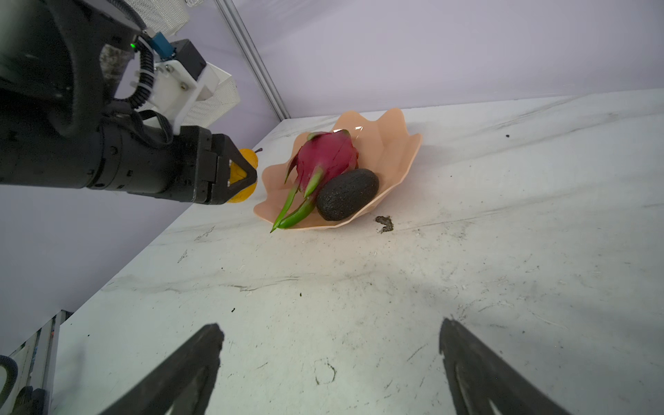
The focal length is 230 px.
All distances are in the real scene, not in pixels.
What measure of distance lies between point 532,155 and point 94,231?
0.83 meters

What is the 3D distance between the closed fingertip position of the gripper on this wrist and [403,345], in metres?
0.15

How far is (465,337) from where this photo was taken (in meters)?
0.08

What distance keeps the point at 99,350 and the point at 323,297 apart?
390 millimetres

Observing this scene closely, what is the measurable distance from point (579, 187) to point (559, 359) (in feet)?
0.54

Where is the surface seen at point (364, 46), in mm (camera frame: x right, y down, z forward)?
(76, -301, 487)

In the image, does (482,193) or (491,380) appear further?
(482,193)

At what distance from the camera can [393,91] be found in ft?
1.69

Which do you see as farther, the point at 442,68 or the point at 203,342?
the point at 442,68

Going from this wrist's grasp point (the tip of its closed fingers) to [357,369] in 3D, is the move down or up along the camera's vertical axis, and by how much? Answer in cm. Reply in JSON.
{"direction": "down", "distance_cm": 9.1}

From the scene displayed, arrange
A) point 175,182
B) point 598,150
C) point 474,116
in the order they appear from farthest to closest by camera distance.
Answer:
1. point 474,116
2. point 598,150
3. point 175,182

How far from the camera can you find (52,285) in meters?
0.50

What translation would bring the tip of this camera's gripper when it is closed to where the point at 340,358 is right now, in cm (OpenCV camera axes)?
(1.3, 8.9, 12.5)

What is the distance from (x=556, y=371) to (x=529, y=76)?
38.6 centimetres

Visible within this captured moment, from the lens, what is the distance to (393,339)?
211 mm

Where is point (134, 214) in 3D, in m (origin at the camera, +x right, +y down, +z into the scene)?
(-0.478, 0.034, 0.575)

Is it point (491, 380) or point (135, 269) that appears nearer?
point (491, 380)

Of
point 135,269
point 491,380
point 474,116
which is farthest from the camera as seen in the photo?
point 135,269

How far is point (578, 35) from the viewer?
1.001 ft

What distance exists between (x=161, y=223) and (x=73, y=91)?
0.59 meters

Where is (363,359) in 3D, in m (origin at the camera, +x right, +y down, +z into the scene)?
(0.032, 0.135, 0.210)

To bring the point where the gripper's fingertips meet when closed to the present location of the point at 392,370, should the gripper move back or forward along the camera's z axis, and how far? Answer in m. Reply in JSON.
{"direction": "forward", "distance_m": 0.102}

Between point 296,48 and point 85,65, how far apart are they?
55.9cm

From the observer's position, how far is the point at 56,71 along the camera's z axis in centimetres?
12.2

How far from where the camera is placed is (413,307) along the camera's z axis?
0.731 feet

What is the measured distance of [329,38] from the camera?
0.52m

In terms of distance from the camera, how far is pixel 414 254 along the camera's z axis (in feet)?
0.85
